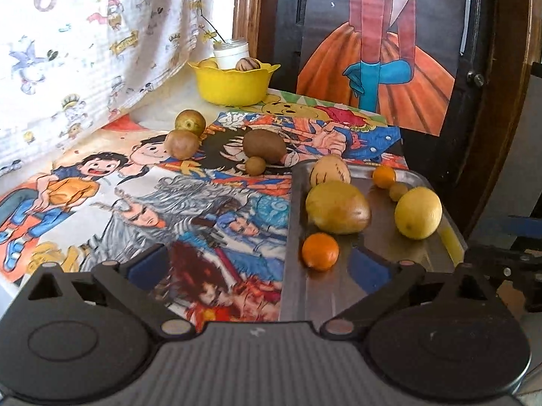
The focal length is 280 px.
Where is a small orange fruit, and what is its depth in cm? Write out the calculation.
Location: (319, 249)
Endpoints: (313, 268), (326, 234)
Size in the image = √((326 − 313)² + (268 − 234)²) = 36 px
Real size ≈ 3.2 cm
Distance from the camera = focal length × real size ÷ size in the image = 280 × 3.2 ÷ 36 = 24.9 cm
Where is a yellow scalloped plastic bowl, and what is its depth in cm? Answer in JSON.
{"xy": [237, 88], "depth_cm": 58.7}
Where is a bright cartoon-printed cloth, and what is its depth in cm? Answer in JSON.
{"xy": [77, 17], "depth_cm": 26.2}
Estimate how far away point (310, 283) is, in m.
0.219
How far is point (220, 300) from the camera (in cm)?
19.5
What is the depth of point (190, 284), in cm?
20.0
